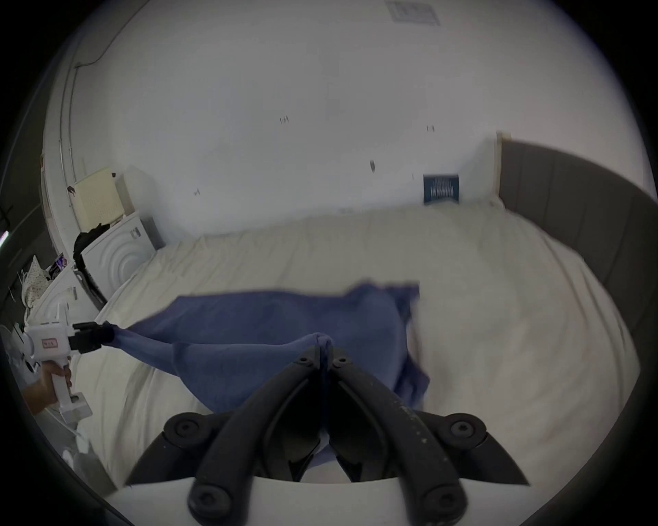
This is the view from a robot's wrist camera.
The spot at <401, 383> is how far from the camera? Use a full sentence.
Seen from the camera, the spot at <401, 383> lies at a depth of 20.3 cm.
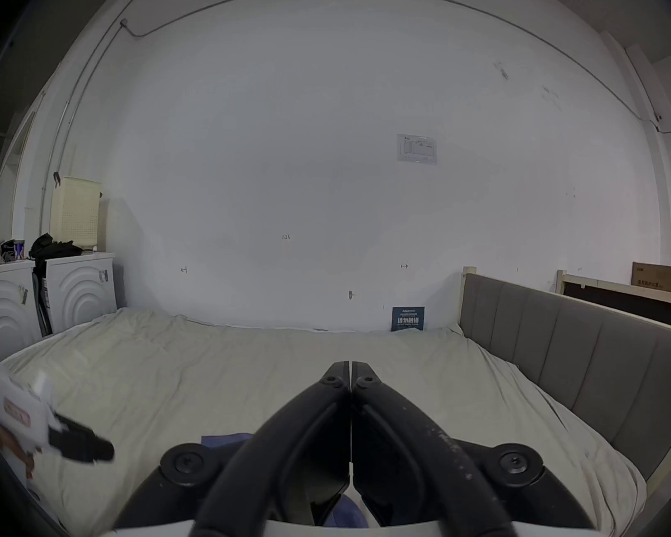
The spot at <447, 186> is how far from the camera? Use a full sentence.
Seen from the camera, the spot at <447, 186> lies at a depth of 112.6 cm.
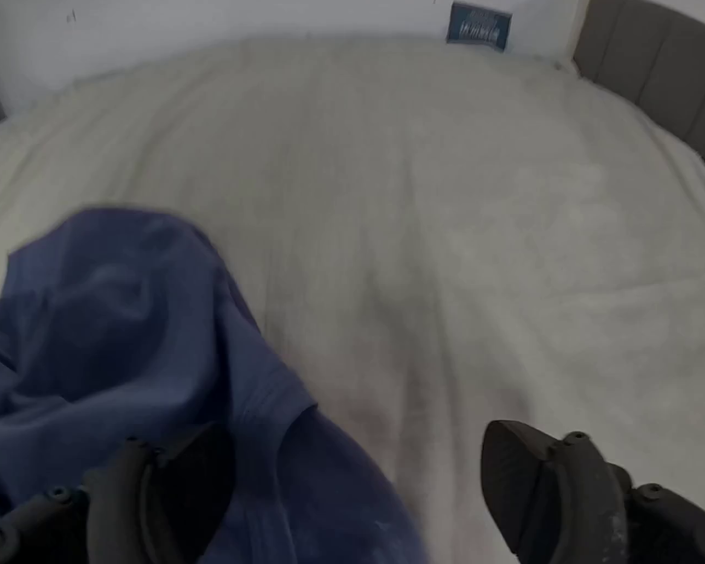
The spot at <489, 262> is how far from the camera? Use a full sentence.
Seen from the camera, the spot at <489, 262> lies at a depth of 16.9 cm.
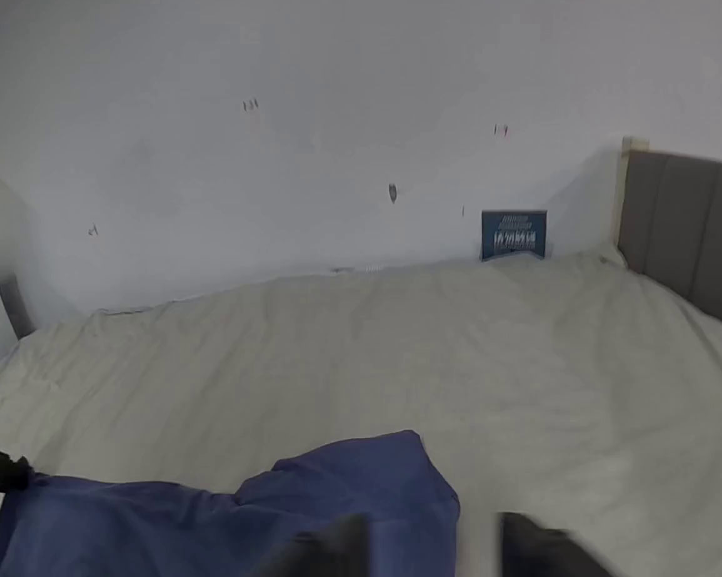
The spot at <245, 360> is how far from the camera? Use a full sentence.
Seen from the camera, the spot at <245, 360> lies at a depth of 53.4 cm.
